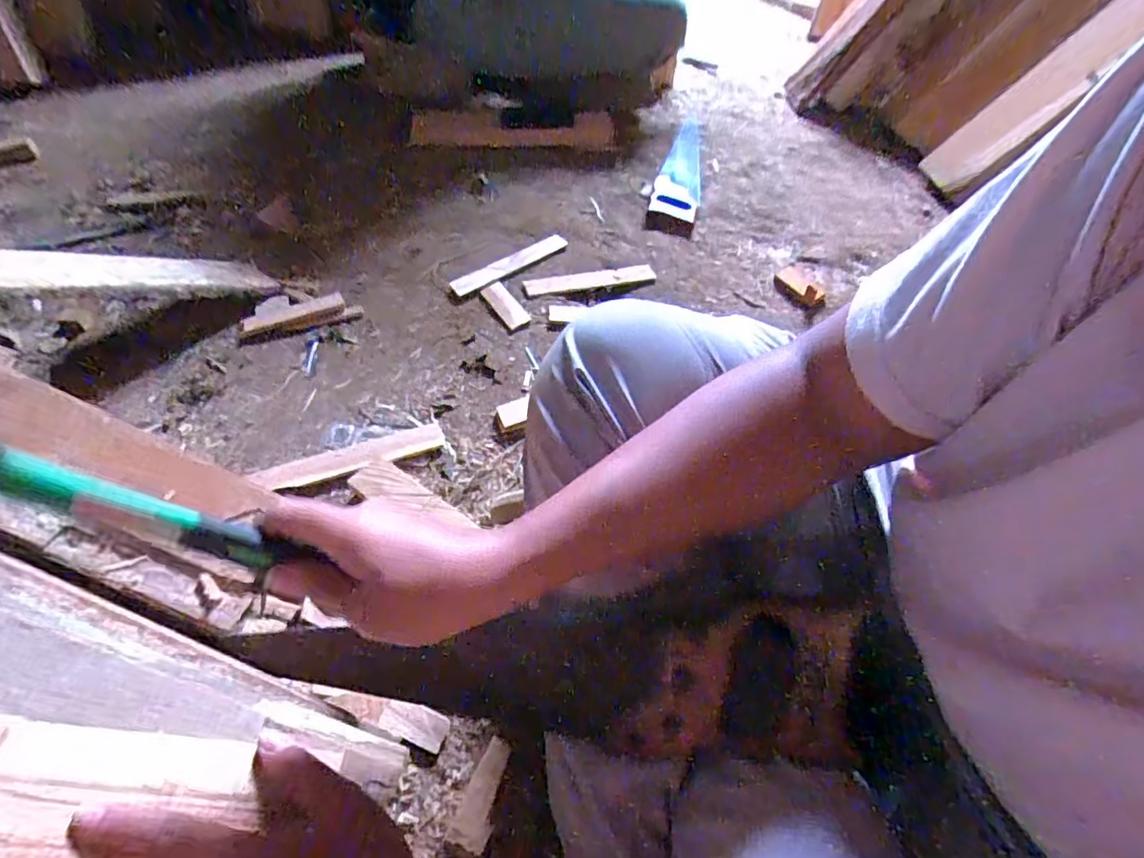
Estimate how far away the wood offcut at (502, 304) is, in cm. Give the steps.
Opposite edges: (487, 286), (524, 328)
Real size ≈ 8.7 cm
Size in the image = sqrt((524 - 487)^2 + (328 - 286)^2) = 56 px
Focal length ≈ 540 px
Depth = focal length * real size / size in the image = 540 * 8.7 / 56 = 83.9 cm
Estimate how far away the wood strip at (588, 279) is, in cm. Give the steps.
Opposite edges: (523, 291), (655, 273)
Real size ≈ 21.9 cm
Size in the image = sqrt((655 - 523)^2 + (291 - 273)^2) = 133 px
Depth = focal length * real size / size in the image = 540 * 21.9 / 133 = 88.9 cm
